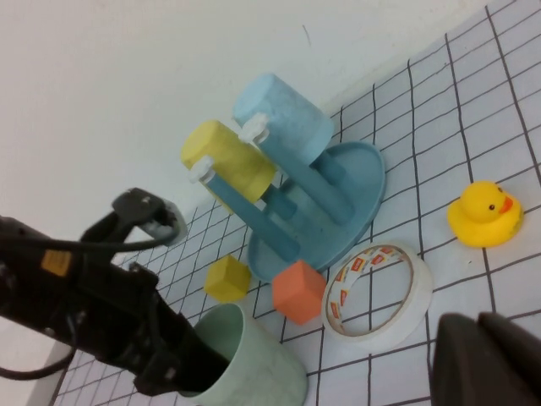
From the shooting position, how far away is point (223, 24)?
1.646ft

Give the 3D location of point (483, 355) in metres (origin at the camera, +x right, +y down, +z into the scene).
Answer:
(0.039, 0.026, 0.092)

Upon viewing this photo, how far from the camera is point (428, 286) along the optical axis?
1.051 ft

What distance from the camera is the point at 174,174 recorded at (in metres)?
0.637

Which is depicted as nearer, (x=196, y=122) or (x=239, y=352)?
(x=239, y=352)

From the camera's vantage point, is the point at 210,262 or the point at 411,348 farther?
the point at 210,262

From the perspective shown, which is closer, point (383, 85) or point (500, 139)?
point (500, 139)

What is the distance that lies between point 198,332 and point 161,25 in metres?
0.310

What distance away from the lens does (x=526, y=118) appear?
35.1 cm

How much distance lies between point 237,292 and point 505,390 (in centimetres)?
38.5

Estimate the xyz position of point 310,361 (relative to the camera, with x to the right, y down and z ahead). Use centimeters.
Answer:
(3.3, 10.7, 35.9)

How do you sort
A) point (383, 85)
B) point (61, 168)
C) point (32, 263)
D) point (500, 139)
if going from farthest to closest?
point (61, 168)
point (383, 85)
point (500, 139)
point (32, 263)

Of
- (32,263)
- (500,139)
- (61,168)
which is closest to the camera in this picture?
(32,263)

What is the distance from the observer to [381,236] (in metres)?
0.383

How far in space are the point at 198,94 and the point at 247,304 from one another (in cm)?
24.2

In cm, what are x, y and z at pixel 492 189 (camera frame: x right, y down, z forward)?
(13.2, -1.1, 29.6)

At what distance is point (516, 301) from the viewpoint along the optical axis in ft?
0.912

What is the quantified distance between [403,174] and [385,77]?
0.494 feet

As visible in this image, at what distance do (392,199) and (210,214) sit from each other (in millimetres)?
271

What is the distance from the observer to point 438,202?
363mm

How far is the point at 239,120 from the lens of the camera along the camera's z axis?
416 mm

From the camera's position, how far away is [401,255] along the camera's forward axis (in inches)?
13.66

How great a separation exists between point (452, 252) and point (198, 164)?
201mm
